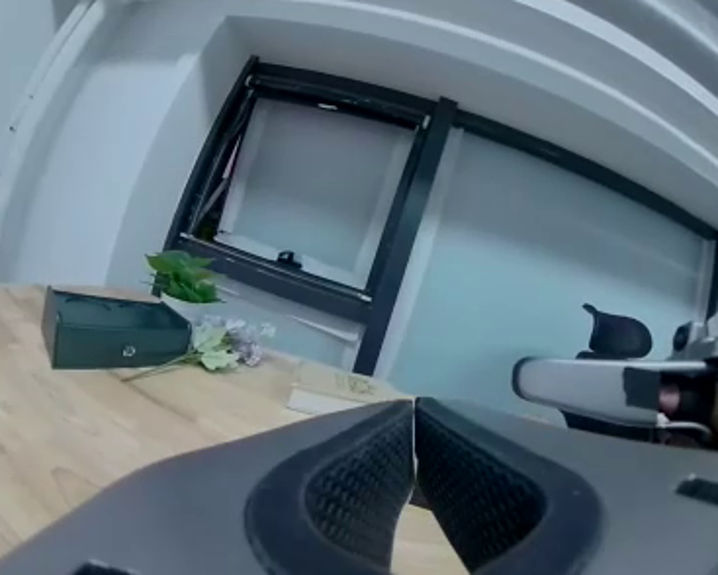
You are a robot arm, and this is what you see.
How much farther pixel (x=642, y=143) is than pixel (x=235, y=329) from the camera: 9.6 cm.
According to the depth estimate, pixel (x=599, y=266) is 103.3 cm from the camera.
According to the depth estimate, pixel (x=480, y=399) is 111.5 cm from the camera.
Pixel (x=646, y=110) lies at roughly 69.2 cm from the camera.
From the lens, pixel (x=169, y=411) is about 39.7 cm away.
